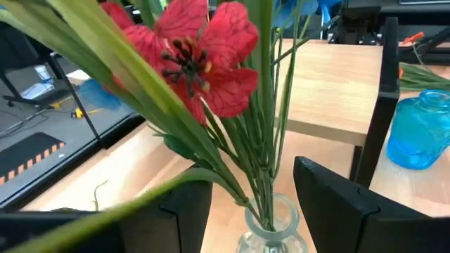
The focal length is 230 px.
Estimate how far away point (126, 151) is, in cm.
41.9
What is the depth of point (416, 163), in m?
0.303
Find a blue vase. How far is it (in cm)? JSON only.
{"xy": [419, 138], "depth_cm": 28.1}
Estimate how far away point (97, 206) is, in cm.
31.4
